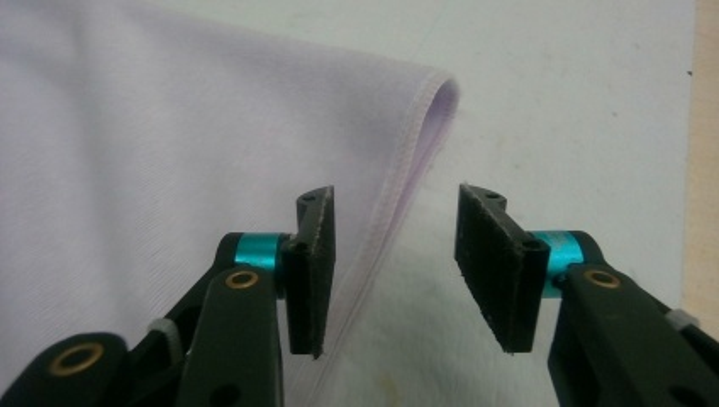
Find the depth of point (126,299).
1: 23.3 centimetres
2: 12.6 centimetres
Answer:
2
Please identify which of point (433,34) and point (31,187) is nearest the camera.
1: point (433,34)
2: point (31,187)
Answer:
2
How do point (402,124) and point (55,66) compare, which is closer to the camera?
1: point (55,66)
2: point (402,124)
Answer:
2
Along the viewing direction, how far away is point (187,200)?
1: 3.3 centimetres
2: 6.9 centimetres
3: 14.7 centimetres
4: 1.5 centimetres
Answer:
3
